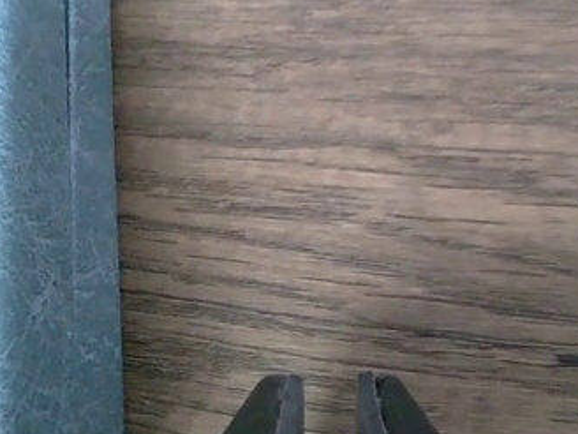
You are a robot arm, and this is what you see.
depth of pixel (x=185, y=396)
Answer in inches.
Maybe 4.6 inches.
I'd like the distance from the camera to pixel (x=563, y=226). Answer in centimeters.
Estimated at 10.6 centimeters.
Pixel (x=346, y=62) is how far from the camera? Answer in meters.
0.126 meters or so.
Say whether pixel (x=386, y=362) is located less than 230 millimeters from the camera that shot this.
yes
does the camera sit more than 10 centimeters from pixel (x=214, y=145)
yes
